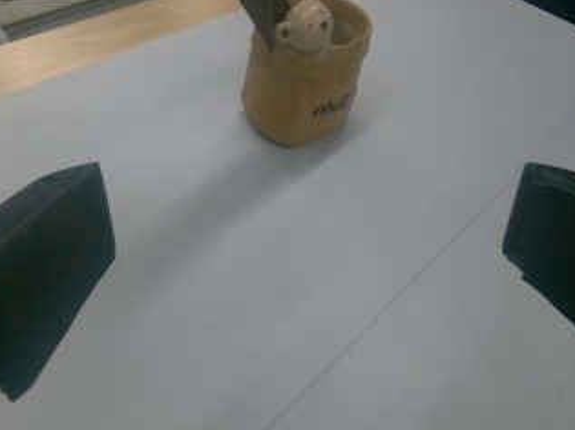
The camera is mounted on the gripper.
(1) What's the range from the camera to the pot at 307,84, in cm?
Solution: It's roughly 24.8 centimetres from the lens.
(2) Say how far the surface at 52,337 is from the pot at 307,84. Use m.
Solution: My estimate is 0.214 metres.
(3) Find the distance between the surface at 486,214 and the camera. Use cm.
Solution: That's 27.5 centimetres.
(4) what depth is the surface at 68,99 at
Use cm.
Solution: It's about 29.6 centimetres away.
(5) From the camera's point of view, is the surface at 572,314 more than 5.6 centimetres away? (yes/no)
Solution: Yes
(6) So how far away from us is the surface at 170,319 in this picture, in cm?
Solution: It's 20.9 centimetres away.
